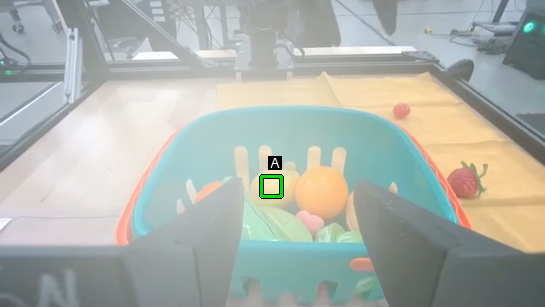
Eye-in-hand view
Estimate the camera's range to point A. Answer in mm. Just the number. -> 276
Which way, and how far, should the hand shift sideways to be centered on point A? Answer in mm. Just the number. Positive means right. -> -11
